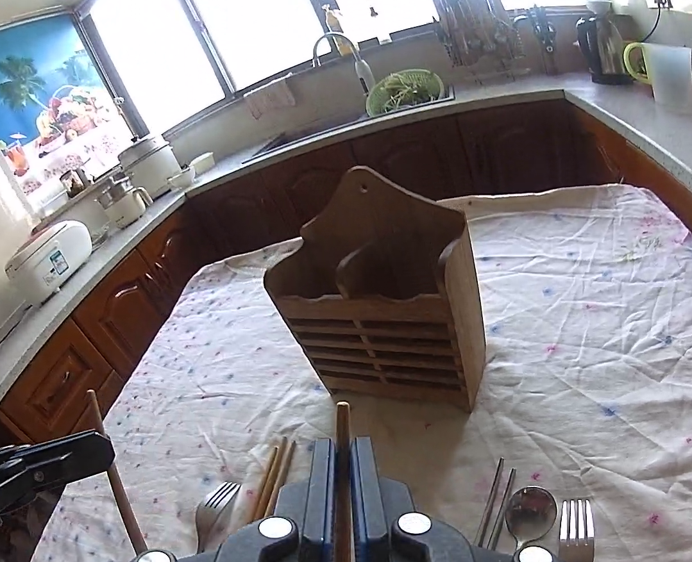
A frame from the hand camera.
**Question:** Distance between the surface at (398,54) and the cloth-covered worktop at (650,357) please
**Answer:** 161.9 cm

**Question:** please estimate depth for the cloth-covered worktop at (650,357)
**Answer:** 25.8 cm

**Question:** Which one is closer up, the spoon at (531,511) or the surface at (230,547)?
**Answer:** the surface at (230,547)

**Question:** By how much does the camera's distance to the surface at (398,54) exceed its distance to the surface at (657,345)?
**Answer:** 123.2 cm

